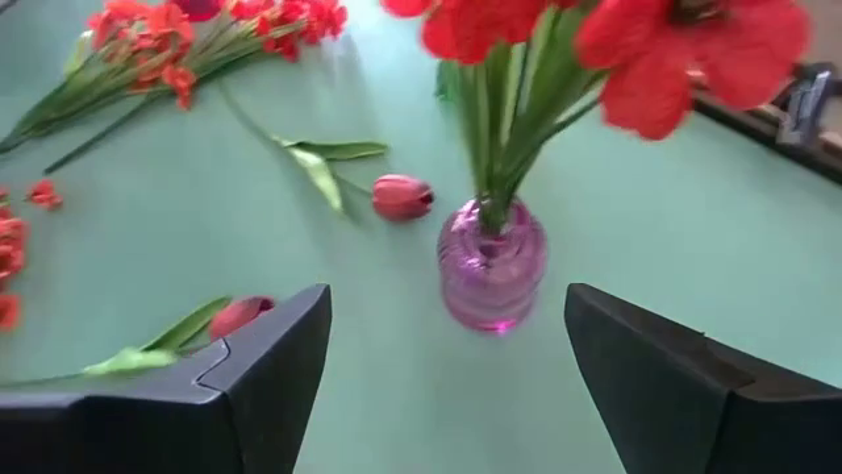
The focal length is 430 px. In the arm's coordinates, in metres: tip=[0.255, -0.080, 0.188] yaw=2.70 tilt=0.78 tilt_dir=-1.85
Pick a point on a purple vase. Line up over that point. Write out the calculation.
Purple vase: at (490, 267)
Spot straight below the gripper: (483, 379)
Error right in the picture ≈ 0.009 m
Error up in the picture ≈ 0.044 m
Picture right, in the arm's axes = (cos(yaw), sin(yaw)) = (cos(2.70), sin(2.70)) = (-0.904, 0.427)
Picture up, in the arm's axes = (-sin(yaw), cos(yaw)) = (-0.427, -0.904)
Move = error right × picture right + error up × picture up = 0.009 × (-0.904, 0.427) + 0.044 × (-0.427, -0.904) = (-0.027, -0.036) m
Target = tip + move = (0.255, -0.080) + (-0.027, -0.036) = (0.228, -0.116) m
Distance to move = √((-0.027)² + (-0.036)²) = 0.045 m
Lined up already (within 0.02 m)? 0.045 ≥ 0.02, so no
